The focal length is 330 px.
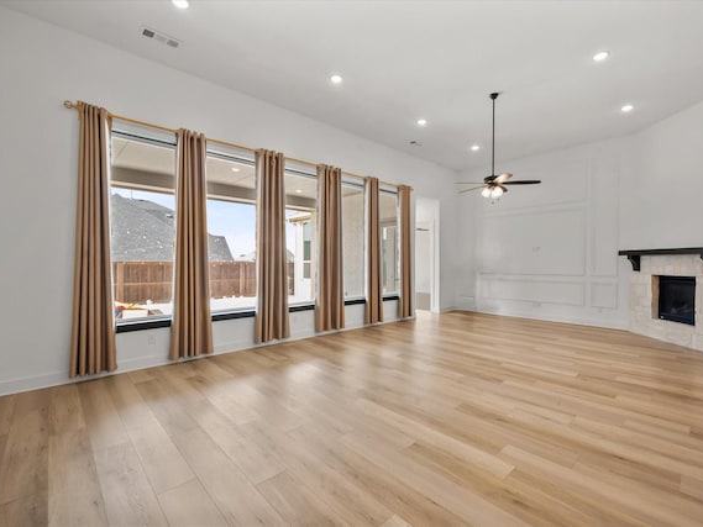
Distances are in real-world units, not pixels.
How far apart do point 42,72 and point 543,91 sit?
216 inches

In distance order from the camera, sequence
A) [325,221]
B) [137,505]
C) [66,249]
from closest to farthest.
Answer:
[137,505] < [66,249] < [325,221]

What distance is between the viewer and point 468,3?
2830 millimetres

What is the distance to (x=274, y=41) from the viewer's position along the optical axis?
3453 mm

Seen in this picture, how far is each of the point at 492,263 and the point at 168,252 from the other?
20.9ft

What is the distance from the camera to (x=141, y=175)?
13.2 feet

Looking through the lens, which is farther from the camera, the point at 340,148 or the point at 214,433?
the point at 340,148

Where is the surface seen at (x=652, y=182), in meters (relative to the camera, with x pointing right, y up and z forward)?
(4.85, 1.31, 5.17)

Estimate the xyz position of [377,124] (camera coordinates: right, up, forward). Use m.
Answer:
(0.44, 2.27, 5.42)

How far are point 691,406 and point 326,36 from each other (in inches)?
181

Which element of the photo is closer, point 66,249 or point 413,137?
point 66,249

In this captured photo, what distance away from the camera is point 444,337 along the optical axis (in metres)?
5.12

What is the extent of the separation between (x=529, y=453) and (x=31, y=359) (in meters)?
4.17

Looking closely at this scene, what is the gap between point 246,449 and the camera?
2103 mm

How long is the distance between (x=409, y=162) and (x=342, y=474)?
20.3 feet

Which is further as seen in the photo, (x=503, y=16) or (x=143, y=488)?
(x=503, y=16)

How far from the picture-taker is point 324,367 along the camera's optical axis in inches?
147

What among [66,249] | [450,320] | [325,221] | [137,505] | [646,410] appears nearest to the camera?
[137,505]

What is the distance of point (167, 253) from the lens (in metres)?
4.02

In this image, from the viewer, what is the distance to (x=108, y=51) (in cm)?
357

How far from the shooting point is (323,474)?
6.05 feet

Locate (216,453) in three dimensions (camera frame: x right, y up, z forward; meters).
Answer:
(-0.81, -1.16, 2.07)

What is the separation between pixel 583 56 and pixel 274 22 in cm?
322
